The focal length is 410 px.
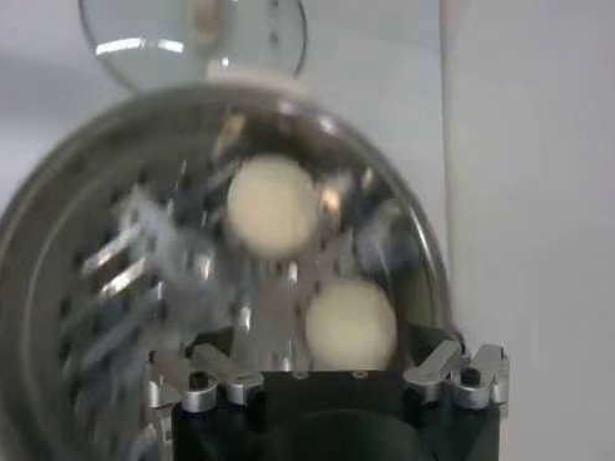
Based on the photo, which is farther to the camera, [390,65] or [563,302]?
[390,65]

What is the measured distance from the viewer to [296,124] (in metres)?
0.31

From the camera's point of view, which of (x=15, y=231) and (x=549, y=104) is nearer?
(x=15, y=231)

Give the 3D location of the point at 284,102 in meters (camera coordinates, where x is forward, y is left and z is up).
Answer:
(0.292, 0.016, 0.090)

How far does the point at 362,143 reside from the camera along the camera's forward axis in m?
0.31

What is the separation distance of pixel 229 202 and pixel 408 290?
0.500ft

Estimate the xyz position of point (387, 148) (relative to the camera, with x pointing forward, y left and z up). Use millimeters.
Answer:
(581, -112, 114)

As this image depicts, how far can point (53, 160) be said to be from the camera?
237mm

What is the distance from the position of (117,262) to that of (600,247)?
1.388 ft

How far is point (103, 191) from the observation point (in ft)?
0.99

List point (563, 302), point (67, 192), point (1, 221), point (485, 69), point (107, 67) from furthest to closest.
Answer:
point (485, 69) → point (107, 67) → point (563, 302) → point (67, 192) → point (1, 221)

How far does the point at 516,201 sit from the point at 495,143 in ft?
0.29

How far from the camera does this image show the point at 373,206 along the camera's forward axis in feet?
1.09

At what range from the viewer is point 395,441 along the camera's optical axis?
0.13 m

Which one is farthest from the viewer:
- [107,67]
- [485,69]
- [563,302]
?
[485,69]

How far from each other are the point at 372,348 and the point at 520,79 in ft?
1.31

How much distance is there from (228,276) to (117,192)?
0.344 feet

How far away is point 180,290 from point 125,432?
103 mm

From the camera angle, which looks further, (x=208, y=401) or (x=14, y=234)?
(x=14, y=234)

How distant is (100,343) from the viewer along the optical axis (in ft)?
0.93

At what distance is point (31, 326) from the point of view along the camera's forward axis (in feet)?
0.87

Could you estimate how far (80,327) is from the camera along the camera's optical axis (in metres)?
0.28

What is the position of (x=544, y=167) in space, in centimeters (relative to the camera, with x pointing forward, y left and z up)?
(45.7, -26.1, 7.0)
